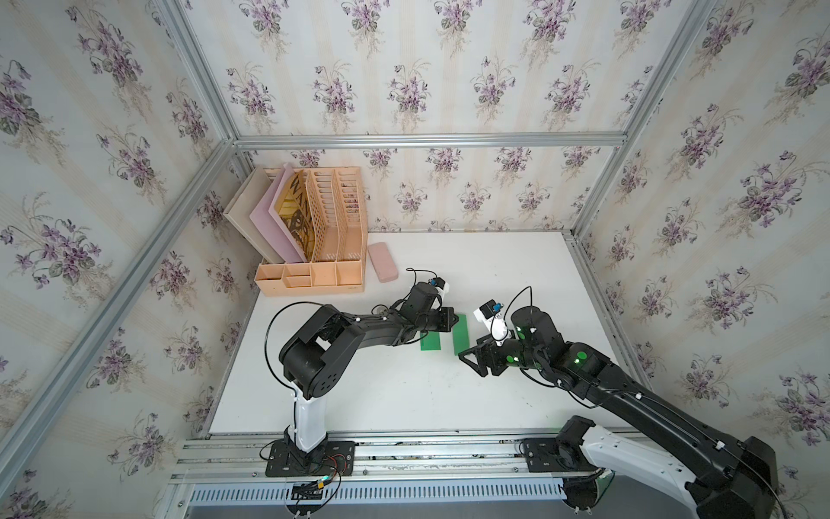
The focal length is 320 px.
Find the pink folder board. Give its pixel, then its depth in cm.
(265, 211), 86.9 cm
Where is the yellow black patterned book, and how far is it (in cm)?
(293, 207), 100.0 cm
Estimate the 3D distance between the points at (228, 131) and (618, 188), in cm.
122.9
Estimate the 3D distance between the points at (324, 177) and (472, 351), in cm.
76.5
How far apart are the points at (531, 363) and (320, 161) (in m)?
0.877
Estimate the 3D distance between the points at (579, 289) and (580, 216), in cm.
30.7
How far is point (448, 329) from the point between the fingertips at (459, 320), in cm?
11.2
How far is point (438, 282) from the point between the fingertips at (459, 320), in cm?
13.8
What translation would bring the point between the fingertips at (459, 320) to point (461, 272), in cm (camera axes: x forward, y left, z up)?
17.5, -3.3, 13.6
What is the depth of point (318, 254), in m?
1.109
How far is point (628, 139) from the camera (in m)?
0.963
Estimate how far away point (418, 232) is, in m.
1.251
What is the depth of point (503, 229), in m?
1.268
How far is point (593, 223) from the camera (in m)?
1.205
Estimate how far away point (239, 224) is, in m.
0.885
